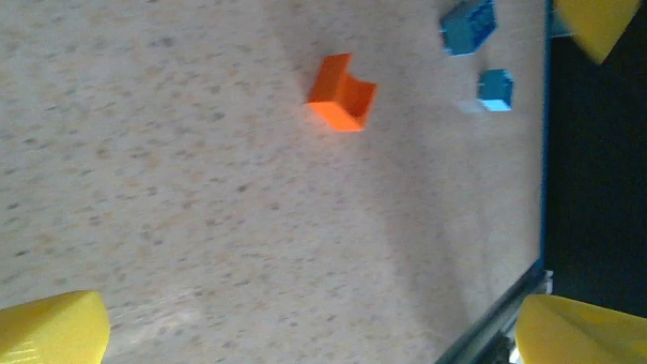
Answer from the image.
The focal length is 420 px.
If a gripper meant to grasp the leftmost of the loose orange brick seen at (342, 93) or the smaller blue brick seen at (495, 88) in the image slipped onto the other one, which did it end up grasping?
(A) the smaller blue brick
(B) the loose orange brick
A
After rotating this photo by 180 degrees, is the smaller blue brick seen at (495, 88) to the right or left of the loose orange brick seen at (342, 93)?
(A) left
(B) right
A
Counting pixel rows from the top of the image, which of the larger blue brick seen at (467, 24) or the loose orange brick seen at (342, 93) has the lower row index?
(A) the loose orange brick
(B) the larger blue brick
B
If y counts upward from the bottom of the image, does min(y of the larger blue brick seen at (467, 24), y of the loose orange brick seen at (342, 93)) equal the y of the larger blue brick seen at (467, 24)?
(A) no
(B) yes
A
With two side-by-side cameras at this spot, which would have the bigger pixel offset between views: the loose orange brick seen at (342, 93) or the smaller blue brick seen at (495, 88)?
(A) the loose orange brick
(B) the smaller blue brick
A
